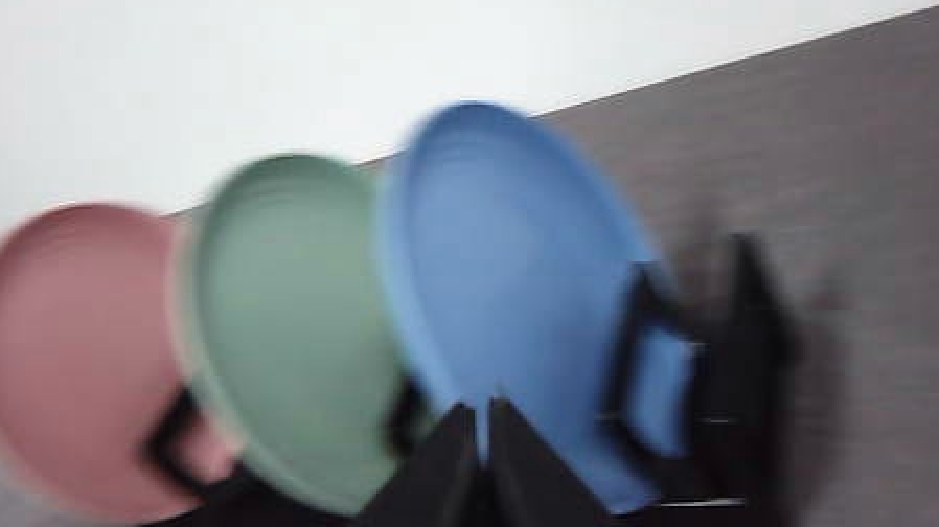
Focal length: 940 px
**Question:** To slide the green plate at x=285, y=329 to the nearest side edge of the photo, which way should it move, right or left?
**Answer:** left

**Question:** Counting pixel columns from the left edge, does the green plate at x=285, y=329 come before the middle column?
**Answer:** yes

